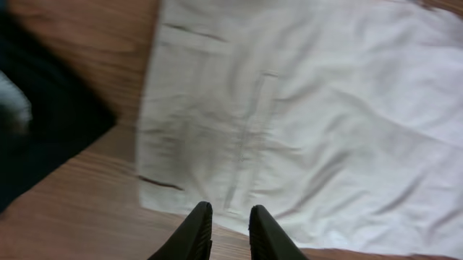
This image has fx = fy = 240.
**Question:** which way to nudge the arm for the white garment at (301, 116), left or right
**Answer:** The answer is right.

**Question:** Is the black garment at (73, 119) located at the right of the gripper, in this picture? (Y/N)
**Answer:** N

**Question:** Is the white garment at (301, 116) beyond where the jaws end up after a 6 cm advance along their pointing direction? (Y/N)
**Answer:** Y

